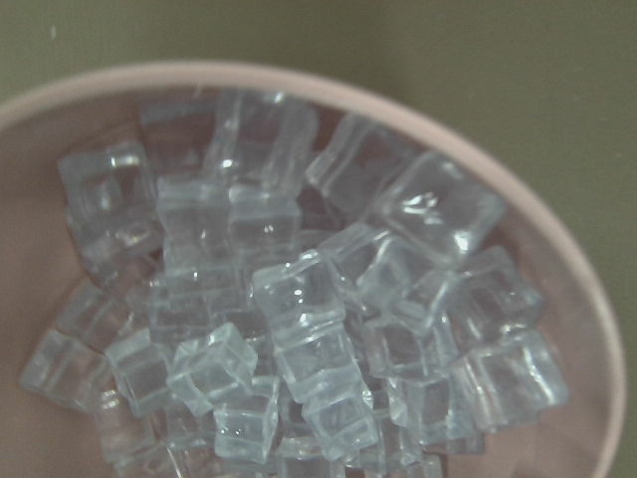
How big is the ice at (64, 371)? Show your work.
Actual size: about 2.7 cm
Edges: (34, 354), (99, 392)
Apparent size = sqrt((99 - 34)^2 + (392 - 354)^2) = 75 px
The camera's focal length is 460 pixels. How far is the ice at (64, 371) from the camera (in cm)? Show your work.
Depth = focal length * actual size / apparent size = 460 * 2.7 / 75 = 16.6 cm
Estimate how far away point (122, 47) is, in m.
0.175
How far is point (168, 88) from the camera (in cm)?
13.7
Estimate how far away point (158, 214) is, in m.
0.149
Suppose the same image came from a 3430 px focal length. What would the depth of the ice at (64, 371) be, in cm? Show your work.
Depth = focal length * actual size / apparent size = 3430 * 2.7 / 75 = 123.5 cm
